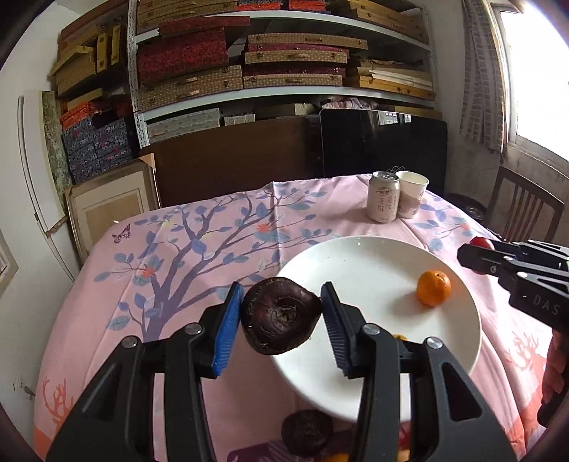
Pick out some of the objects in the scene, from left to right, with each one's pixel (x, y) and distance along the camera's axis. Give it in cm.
- wooden picture frame: [121, 193]; 90.2 cm
- patterned storage box: [203, 83]; 81.8 cm
- patterned storage box: [252, 81]; 88.1 cm
- patterned storage box: [341, 57]; 84.0 cm
- black flat-screen monitor: [354, 141]; 102.7 cm
- white plate: [378, 276]; 27.8 cm
- silver beverage can: [383, 194]; 37.0 cm
- white paper cup: [413, 186]; 36.1 cm
- orange fruit: [433, 287]; 20.7 cm

